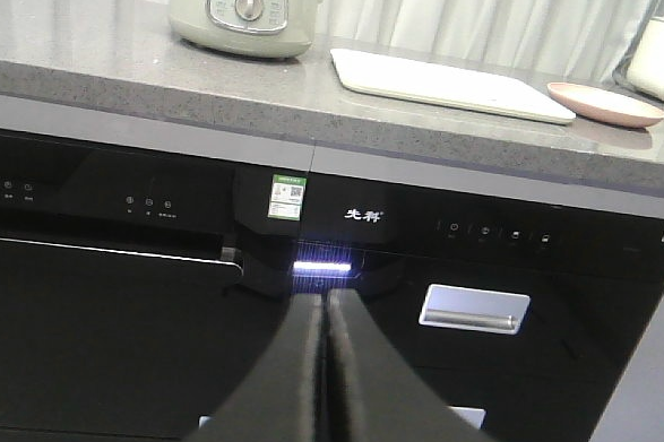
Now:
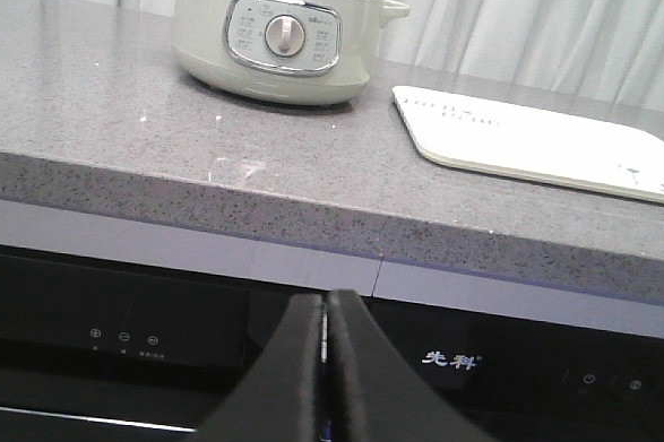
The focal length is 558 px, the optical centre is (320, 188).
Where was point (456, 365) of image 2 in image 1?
[367, 219]
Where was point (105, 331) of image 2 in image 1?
[136, 198]
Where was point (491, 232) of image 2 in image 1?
[379, 121]
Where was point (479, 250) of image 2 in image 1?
[372, 133]
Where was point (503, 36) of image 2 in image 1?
[422, 18]
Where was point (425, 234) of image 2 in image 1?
[339, 123]
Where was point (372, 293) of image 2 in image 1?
[310, 168]
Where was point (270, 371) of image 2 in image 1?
on the gripper
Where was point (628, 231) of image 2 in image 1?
[470, 126]
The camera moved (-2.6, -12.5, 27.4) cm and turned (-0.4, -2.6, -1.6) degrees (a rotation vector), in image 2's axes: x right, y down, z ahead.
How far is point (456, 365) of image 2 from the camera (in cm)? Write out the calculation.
Same point in image 1: (367, 219)
Lens distortion: small
Without the rotation = (367, 219) rotated by (0.4, 2.6, 1.6) degrees = (392, 217)
Shift in y = 217 - 365 = -148 px
Pixels from centre = 217 - 188 = 29 px
Depth = (focal length * move down - pixels from centre * move ahead) / shift = (558 * (-12.5) - 29 * 27.4) / (-148) = (-6975 - 794.6) / (-148) = -7769.6 / (-148) = 52.5 cm
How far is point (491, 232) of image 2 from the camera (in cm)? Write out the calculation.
Same point in image 1: (379, 121)
Lens distortion: small
Without the rotation = (379, 121) rotated by (0.4, 2.6, 1.6) degrees = (407, 119)
Shift in y = 119 - 232 = -113 px
Pixels from centre = 119 - 188 = -69 px
Depth = (focal length * move down - pixels from centre * move ahead) / shift = (558 * (-12.5) - (-69) * 27.4) / (-113) = (-6975 - (-1890.6)) / (-113) = -5084.4 / (-113) = 45.0 cm
